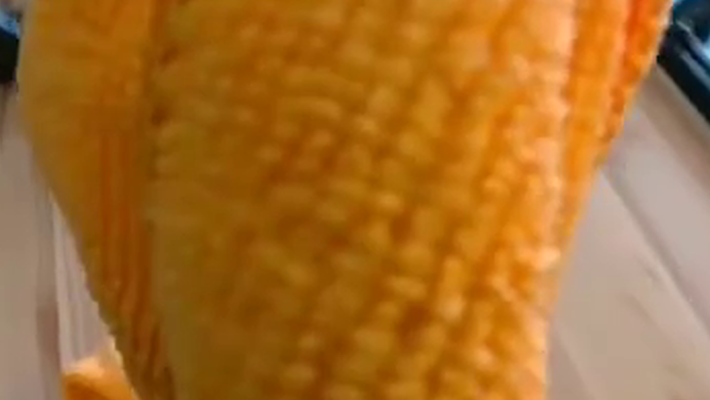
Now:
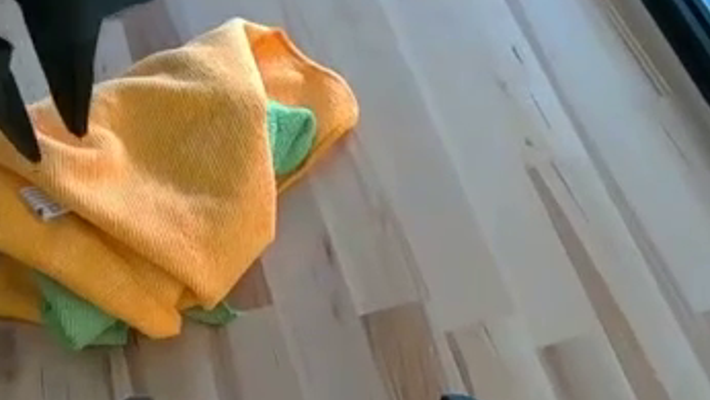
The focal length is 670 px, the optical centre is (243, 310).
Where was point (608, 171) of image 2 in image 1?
out of view
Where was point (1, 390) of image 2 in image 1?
out of view
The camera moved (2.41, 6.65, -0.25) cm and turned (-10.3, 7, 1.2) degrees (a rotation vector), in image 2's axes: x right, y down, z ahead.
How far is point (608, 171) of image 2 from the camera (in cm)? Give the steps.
Match in image 1: out of view, so can't triangulate
Estimated depth ≈ 41.9 cm
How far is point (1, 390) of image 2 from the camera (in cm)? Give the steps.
Match in image 1: out of view, so can't triangulate
Estimated depth ≈ 35.8 cm
